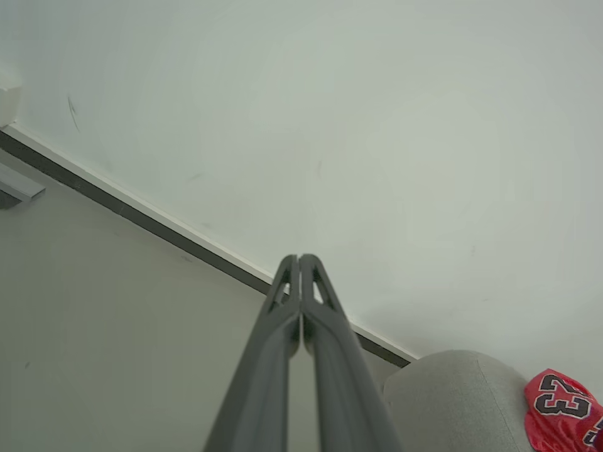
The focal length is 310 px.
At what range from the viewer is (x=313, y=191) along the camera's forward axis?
663 millimetres

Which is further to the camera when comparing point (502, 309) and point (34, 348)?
point (502, 309)

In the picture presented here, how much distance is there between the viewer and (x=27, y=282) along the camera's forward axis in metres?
0.486

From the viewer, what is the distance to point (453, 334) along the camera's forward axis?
877mm

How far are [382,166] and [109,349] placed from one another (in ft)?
1.999

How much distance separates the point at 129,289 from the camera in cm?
59.4

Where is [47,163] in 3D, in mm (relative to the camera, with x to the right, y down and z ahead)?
(-544, -135, 629)

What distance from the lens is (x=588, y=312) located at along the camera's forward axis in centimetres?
81.5

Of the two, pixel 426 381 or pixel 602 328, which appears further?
pixel 602 328

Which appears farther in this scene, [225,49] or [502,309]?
[502,309]

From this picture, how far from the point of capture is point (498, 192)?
64.9cm

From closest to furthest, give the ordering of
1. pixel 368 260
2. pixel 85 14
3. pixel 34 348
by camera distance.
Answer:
pixel 34 348 < pixel 85 14 < pixel 368 260

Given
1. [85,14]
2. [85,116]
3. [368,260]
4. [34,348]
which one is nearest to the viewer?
[34,348]

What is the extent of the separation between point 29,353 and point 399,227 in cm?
71.5

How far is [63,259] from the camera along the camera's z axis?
552mm

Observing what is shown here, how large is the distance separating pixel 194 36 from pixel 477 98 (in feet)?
1.668

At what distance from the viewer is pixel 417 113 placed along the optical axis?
1.889 feet

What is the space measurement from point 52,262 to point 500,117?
87.2 cm

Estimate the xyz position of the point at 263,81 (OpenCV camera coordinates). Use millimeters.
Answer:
(-68, -260, 555)

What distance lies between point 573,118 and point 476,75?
0.213 meters

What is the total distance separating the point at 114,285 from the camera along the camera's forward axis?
1.911 ft

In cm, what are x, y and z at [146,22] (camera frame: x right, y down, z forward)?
(-26.3, -34.4, 51.1)

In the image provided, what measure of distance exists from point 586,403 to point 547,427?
0.067 m
